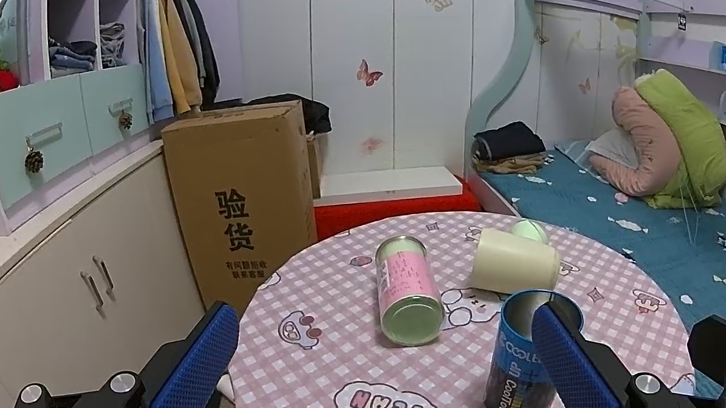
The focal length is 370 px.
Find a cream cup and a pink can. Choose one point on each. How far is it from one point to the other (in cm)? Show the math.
Cream cup: at (513, 268), depth ≈ 41.5 cm
Pink can: at (407, 289), depth ≈ 36.4 cm
Difference across the image ≈ 12.8 cm
Depth difference = 41.5 - 36.4 = 5.1 cm
Straight-line distance = √(difference across the image² + depth difference²) = √(12.8² + 5.1²) = 13.8 cm
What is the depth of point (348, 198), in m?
1.592
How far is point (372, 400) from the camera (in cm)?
31.0
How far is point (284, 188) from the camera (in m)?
1.126
